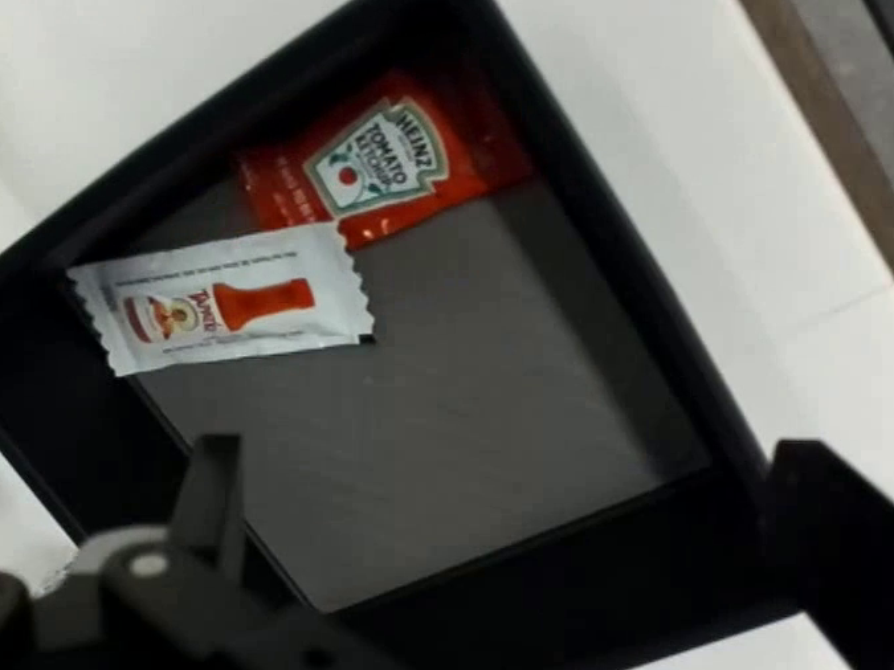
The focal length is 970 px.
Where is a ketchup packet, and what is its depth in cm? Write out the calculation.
Pixel: (412, 148)
Opposite edges: (353, 97), (408, 226)
Apparent size = sqrt((408 - 353)^2 + (226 - 97)^2) = 140 px
Real size ≈ 3.6 cm
Depth = focal length * real size / apparent size = 970 * 3.6 / 140 = 24.9 cm
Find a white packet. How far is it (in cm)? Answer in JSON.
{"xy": [241, 297], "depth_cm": 27.3}
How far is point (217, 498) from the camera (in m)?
0.13
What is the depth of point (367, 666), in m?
0.09
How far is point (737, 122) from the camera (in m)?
0.23
